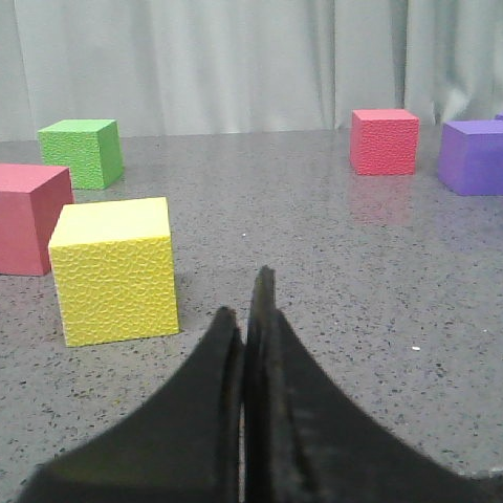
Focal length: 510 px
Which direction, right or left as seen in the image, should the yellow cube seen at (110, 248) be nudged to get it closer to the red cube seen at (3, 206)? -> Left.
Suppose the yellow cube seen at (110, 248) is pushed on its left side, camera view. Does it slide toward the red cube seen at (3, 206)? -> No.
